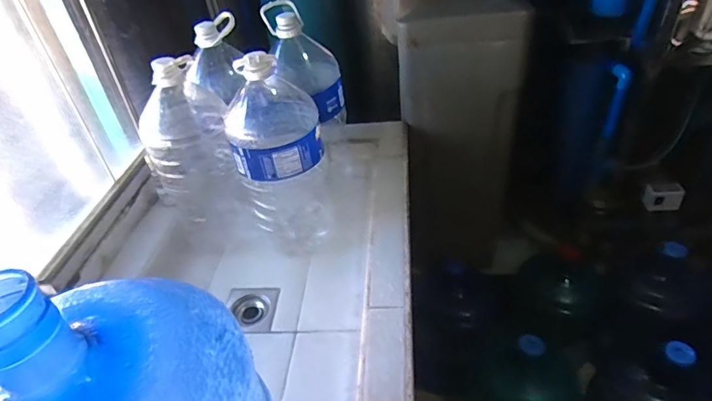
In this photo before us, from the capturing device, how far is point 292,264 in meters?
0.947

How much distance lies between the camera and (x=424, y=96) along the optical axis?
3.795 feet

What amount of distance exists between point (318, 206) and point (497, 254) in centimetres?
73.2

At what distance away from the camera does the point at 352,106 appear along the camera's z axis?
1.579 meters

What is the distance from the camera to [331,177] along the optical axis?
3.701 feet

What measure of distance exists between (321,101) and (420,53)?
297 millimetres

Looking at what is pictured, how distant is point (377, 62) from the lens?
1479 mm

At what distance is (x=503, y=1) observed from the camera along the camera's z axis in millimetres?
1017

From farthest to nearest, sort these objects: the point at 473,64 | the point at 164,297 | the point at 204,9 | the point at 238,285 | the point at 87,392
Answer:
the point at 204,9 → the point at 473,64 → the point at 238,285 → the point at 164,297 → the point at 87,392

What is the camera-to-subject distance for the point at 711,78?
1.124m

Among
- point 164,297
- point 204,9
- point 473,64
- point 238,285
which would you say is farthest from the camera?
point 204,9

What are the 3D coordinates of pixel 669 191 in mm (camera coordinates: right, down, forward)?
(895, -27, 1297)

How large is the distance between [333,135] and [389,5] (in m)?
0.510

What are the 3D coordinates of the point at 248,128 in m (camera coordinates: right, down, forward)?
(-0.186, -0.125, 0.789)

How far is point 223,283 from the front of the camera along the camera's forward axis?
0.908 m

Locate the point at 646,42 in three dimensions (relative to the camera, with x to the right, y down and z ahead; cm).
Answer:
(69.7, -38.0, 109.1)

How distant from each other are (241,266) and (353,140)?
0.444 meters

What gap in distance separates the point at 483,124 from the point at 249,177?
0.675 m

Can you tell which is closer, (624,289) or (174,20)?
(624,289)

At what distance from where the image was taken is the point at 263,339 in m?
0.810

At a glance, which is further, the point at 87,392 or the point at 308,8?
the point at 308,8

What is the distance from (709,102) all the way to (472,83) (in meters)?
0.632

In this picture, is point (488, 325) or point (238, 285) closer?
point (238, 285)
